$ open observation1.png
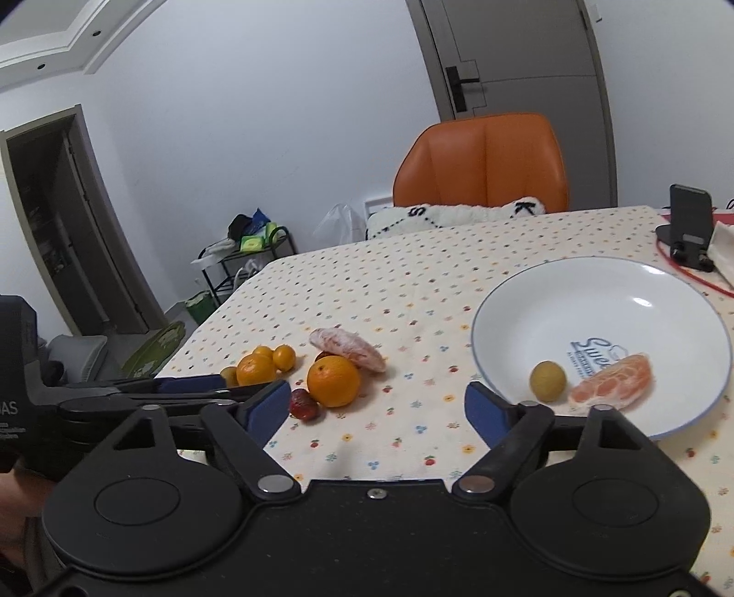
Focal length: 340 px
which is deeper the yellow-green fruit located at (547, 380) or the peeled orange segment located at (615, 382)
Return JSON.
{"value": "yellow-green fruit"}
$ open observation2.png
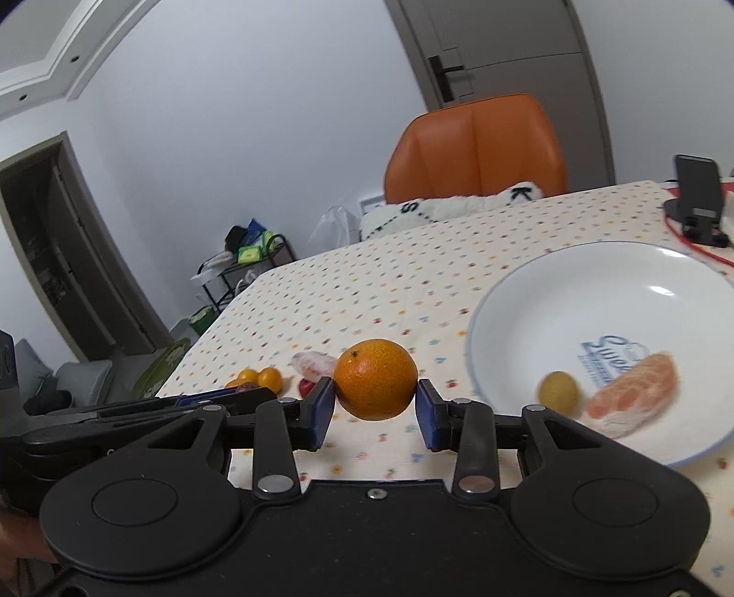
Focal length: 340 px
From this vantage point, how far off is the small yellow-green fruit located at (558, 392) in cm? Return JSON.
{"value_cm": 16.7}
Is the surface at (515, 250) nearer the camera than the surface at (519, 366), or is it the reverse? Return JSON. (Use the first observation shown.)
{"value": "surface at (519, 366)"}
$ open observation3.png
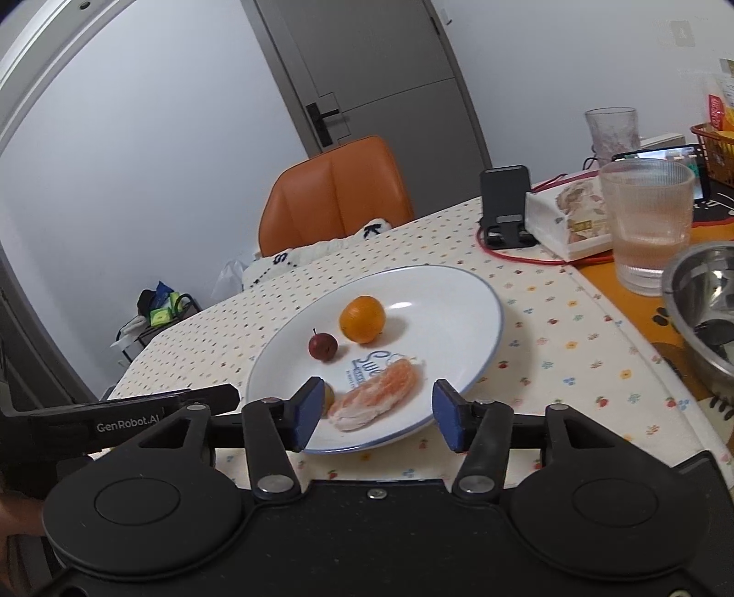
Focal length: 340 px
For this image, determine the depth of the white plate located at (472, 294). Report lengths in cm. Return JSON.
{"value_cm": 26.5}
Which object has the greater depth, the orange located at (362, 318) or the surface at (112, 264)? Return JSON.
{"value": "surface at (112, 264)"}
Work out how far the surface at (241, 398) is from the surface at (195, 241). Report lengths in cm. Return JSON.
{"value_cm": 175.5}
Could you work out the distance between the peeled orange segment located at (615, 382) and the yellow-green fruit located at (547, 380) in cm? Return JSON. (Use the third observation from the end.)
{"value_cm": 4.7}
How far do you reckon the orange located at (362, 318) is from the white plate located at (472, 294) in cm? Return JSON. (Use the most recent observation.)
{"value_cm": 9.3}
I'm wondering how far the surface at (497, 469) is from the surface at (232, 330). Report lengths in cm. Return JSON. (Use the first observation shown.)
{"value_cm": 44.0}
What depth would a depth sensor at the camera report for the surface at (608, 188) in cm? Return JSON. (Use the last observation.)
{"value_cm": 21.7}
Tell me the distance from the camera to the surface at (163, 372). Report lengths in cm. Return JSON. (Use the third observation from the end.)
{"value_cm": 39.2}
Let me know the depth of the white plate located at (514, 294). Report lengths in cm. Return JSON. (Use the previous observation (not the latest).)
{"value_cm": 24.7}
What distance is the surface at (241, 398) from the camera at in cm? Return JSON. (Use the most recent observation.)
{"value_cm": 31.7}
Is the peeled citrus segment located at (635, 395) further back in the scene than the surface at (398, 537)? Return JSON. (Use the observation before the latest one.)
{"value": true}
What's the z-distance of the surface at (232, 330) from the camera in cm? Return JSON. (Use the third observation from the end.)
{"value_cm": 44.0}
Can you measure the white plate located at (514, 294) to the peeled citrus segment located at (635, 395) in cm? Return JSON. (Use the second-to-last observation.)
{"value_cm": 12.6}
